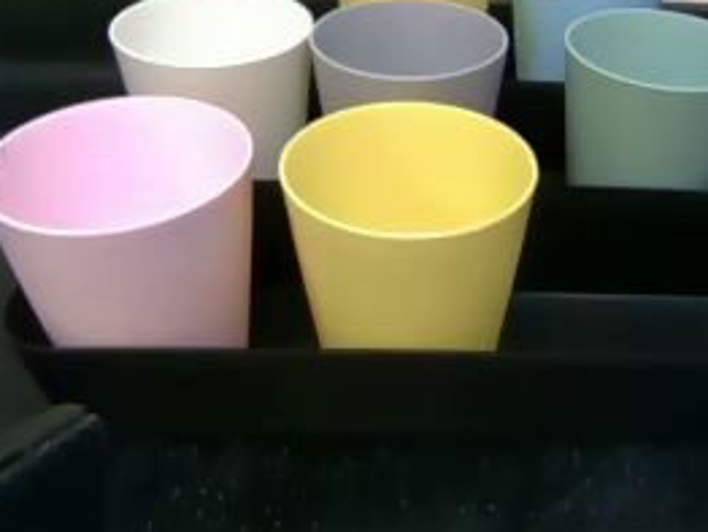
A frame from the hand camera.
Suppose the stored yellow cup located at (406, 176) leans over sideways onto the green cup located at (647, 90). Which side of the stored yellow cup located at (406, 176) should be propped, left or right, camera's view?
A. right
B. left

A

A graduated filter darkens the photo progressively toward its bottom edge. Which of the green cup located at (647, 90) or the stored yellow cup located at (406, 176) gets darkened more?
A. the green cup
B. the stored yellow cup

B

Sorting the image centre and the black tray located at (676, 325) by x descending, which comes first, the object or the centre?
A. the object
B. the centre

A

In this photo, which way should my eyes move to go from the stored yellow cup located at (406, 176) to the green cup located at (647, 90), right or left?
A. left
B. right

B

